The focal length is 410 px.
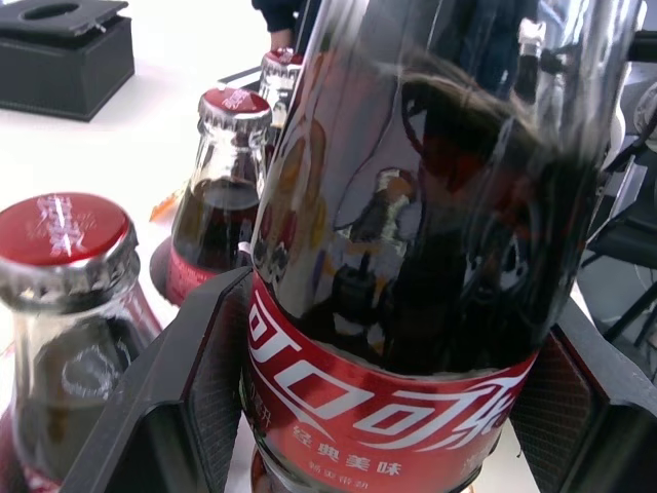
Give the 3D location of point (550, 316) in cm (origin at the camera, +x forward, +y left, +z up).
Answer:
(6.4, -3.6, -1.1)

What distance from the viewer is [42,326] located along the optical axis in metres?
0.089

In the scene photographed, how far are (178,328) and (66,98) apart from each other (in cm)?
52.5

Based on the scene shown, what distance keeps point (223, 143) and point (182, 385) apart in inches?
4.69

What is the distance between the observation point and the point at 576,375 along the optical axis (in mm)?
61

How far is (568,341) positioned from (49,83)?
57.0cm

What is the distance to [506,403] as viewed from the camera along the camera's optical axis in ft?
0.214

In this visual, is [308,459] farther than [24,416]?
No

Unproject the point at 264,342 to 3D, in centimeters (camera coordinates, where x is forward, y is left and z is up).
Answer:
(6.6, 1.0, -1.5)

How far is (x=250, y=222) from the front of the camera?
18.0 centimetres

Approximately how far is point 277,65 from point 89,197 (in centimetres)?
15.4

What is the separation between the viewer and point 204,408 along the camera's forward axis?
0.204 feet

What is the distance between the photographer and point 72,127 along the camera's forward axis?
47.6 centimetres

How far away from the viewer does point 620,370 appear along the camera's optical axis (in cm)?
6.1

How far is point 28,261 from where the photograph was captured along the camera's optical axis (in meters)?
0.080

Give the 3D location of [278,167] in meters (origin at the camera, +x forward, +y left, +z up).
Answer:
(0.065, 0.008, 0.013)

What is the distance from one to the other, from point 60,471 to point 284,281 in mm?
100

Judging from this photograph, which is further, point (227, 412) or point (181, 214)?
point (181, 214)

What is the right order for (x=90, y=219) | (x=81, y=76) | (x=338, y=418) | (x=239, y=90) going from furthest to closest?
(x=81, y=76) > (x=239, y=90) > (x=90, y=219) > (x=338, y=418)

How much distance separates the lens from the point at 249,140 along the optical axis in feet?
0.528

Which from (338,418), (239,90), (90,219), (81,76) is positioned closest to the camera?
(338,418)

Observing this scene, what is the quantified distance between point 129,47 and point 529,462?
2.359ft
